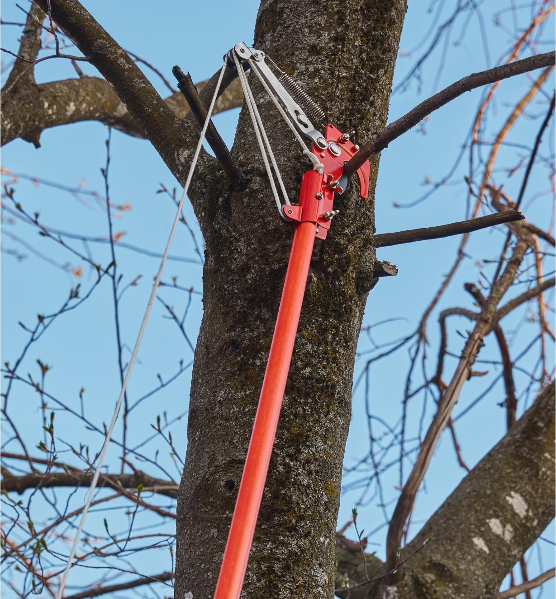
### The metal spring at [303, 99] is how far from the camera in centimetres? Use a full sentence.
The range from the camera to the metal spring at [303, 99] is 123cm.

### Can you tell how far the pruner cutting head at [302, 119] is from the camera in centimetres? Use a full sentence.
The distance from the camera to the pruner cutting head at [302, 119] comes out to 122cm.

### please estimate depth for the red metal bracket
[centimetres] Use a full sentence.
In camera coordinates, the red metal bracket has a depth of 118cm.

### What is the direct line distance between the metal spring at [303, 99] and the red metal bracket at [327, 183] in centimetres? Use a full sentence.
A string stretched from the metal spring at [303, 99] to the red metal bracket at [327, 183] would measure 12cm.

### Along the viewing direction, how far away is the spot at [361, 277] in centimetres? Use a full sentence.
The spot at [361, 277] sits 122cm from the camera.

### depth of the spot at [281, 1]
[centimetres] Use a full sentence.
The range from the camera to the spot at [281, 1] is 139cm.

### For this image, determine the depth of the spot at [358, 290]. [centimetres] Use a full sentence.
The spot at [358, 290] sits 122cm from the camera.

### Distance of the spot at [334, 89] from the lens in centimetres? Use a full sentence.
From the viewpoint of this photo, the spot at [334, 89] is 129cm away.

